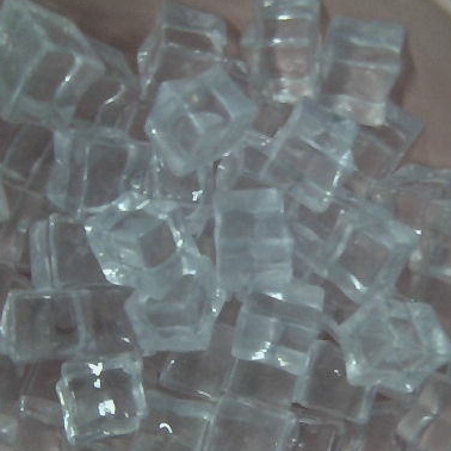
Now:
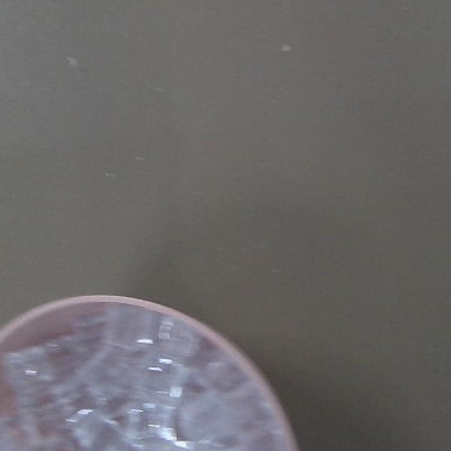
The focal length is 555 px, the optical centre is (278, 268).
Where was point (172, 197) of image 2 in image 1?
out of view
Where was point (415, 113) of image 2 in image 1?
out of view
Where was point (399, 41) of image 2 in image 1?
out of view
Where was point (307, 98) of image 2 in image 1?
out of view
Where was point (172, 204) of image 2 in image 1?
out of view
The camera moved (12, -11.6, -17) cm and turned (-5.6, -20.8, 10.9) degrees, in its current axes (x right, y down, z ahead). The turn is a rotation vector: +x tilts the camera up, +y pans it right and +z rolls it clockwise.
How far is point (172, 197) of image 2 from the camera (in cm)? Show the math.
Same point in image 1: out of view, so can't triangulate
Depth by eye ≈ 39.0 cm
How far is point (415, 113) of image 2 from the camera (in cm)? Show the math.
Same point in image 1: out of view, so can't triangulate
Depth by eye ≈ 36.3 cm
